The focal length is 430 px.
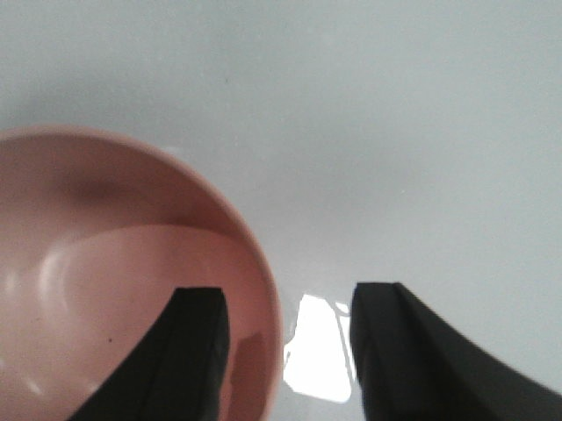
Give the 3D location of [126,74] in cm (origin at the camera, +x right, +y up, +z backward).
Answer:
(-6.6, 5.5, -18.8)

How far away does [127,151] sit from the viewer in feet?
0.54

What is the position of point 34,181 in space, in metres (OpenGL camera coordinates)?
(-0.088, 0.007, -0.158)

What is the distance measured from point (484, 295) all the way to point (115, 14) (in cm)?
20.4

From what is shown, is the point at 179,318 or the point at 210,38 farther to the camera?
the point at 210,38

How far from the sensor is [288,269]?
0.640 ft

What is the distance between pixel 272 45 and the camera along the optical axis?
18.8cm

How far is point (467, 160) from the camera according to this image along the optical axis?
7.58 inches

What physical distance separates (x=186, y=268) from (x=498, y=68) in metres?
0.16

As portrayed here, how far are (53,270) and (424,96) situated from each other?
0.574ft

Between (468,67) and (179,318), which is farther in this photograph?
(468,67)

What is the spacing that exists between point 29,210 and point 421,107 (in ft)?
0.55

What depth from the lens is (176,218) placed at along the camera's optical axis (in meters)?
0.18

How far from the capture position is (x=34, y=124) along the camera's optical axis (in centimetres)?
19.0

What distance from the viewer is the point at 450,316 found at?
198mm

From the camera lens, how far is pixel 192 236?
0.18m

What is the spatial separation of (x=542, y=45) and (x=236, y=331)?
0.18 metres

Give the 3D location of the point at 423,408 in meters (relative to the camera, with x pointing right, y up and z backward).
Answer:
(0.023, -0.034, -0.070)

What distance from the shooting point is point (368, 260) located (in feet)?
0.64

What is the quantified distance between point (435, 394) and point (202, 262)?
125mm
